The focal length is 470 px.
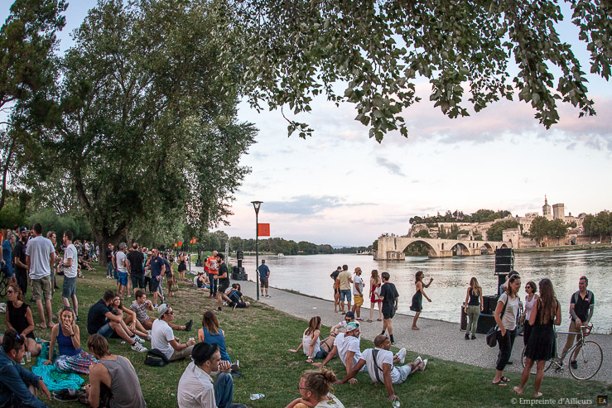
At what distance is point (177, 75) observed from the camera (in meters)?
20.4

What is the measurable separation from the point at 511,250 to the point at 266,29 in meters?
8.24

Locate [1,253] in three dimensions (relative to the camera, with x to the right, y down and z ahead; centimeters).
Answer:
(-649, 106, 1002)

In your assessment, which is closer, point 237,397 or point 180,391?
point 180,391

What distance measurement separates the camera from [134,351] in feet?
26.9

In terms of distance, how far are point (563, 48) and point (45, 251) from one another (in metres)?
8.83

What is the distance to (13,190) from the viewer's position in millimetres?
20109

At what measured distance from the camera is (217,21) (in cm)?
849

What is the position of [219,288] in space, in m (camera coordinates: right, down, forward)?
(-2.83, 2.74, 15.28)

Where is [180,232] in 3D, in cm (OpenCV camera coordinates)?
(-554, 124, 2069)

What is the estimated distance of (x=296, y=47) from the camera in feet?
25.1

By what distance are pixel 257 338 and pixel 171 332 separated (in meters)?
3.07

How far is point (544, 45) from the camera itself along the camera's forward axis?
5203 mm

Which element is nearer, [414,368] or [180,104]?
[414,368]

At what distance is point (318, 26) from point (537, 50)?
2.64 m

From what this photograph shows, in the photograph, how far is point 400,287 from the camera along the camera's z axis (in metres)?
36.4

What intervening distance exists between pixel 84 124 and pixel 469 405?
20439 mm

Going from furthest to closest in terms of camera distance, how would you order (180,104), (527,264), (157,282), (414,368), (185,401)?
1. (527,264)
2. (180,104)
3. (157,282)
4. (414,368)
5. (185,401)

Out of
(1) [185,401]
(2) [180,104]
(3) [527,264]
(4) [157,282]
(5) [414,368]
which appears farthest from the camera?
(3) [527,264]

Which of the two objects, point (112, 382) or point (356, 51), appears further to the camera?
point (356, 51)

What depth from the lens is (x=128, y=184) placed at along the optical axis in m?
20.5

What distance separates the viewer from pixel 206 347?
480cm

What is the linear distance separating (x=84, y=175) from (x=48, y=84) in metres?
4.74
